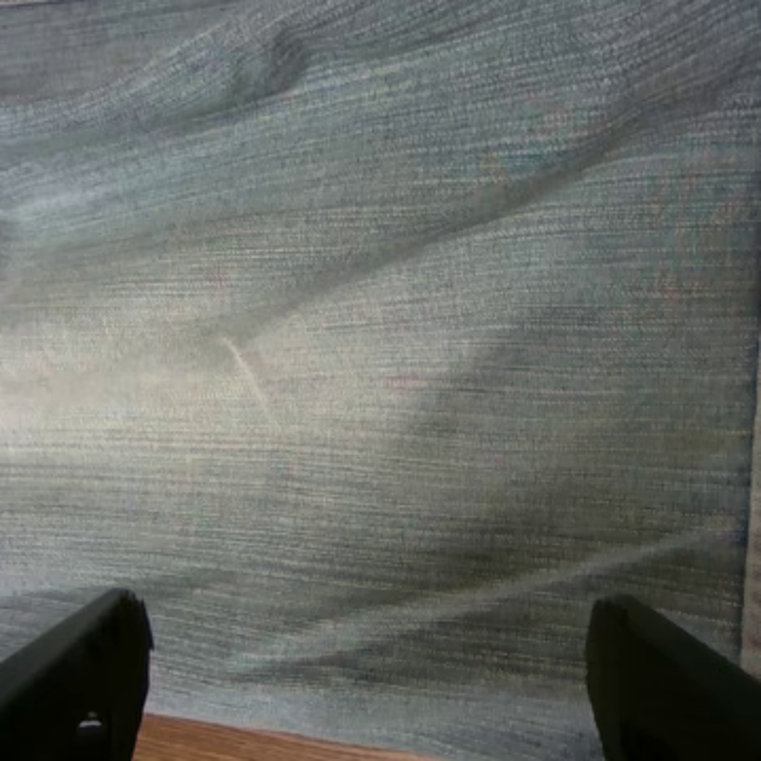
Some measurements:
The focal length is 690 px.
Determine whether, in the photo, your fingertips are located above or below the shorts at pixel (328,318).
In the photo, the fingertips are below the shorts at pixel (328,318).
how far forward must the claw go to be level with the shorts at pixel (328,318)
Estimated 0.102 m.
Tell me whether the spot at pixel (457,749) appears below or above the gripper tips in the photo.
The spot at pixel (457,749) appears below the gripper tips in the photo.
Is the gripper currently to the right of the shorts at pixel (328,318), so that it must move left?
yep
